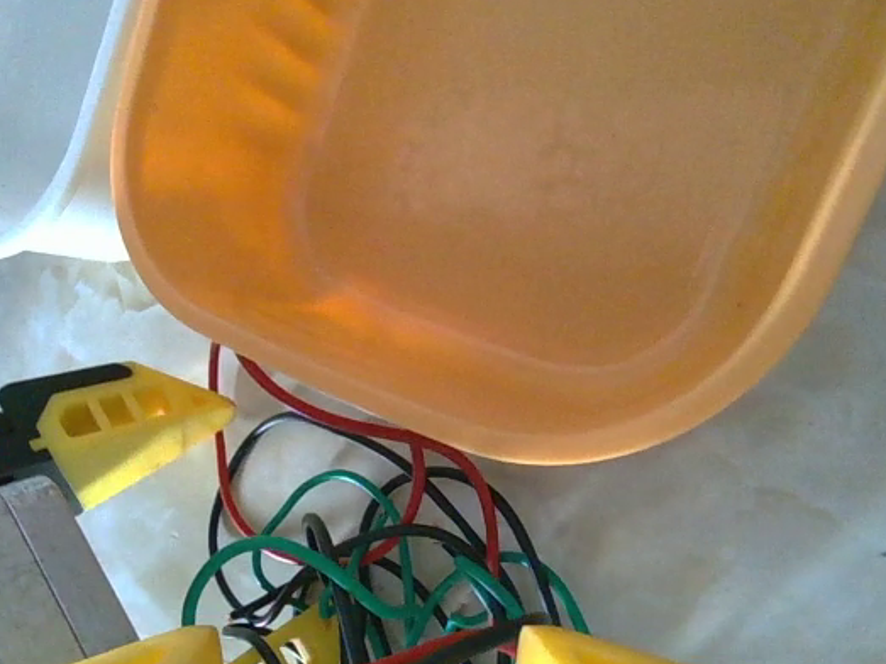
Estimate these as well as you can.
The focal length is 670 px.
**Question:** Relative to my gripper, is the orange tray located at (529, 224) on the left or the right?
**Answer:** right

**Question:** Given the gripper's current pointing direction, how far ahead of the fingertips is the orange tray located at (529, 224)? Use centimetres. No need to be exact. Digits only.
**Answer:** 12

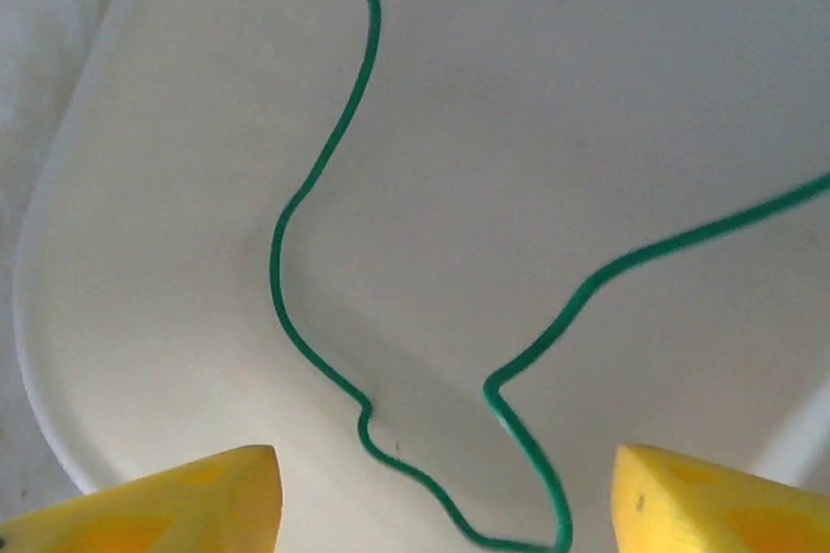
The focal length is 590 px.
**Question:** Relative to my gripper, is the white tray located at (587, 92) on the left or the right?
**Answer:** right

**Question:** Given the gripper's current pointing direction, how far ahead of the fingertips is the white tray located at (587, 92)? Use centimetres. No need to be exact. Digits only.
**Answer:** 9

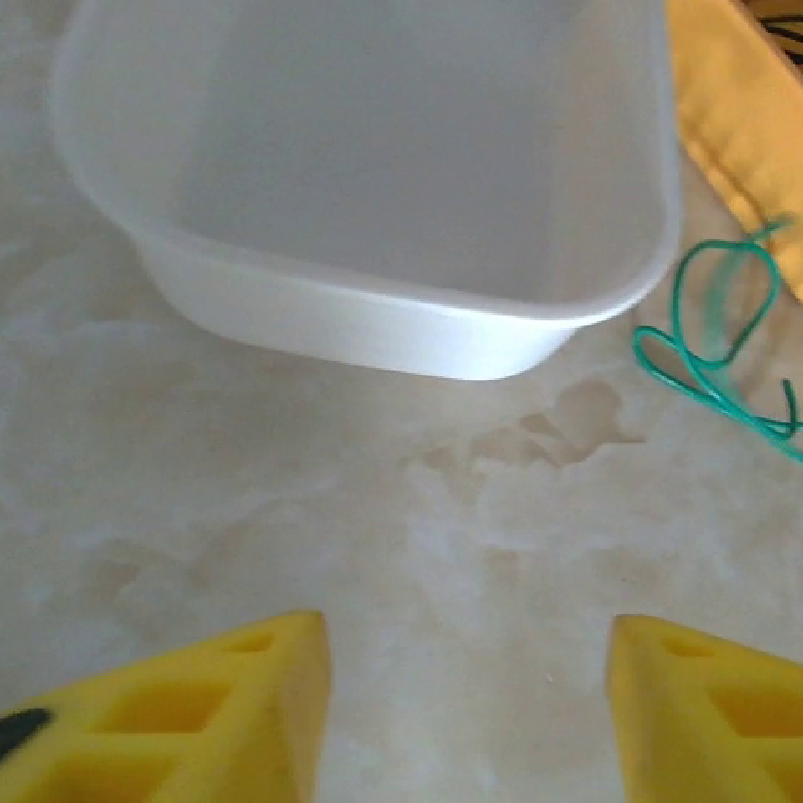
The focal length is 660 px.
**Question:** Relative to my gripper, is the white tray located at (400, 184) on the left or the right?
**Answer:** left

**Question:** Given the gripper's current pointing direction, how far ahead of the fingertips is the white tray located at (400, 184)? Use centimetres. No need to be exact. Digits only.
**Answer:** 19

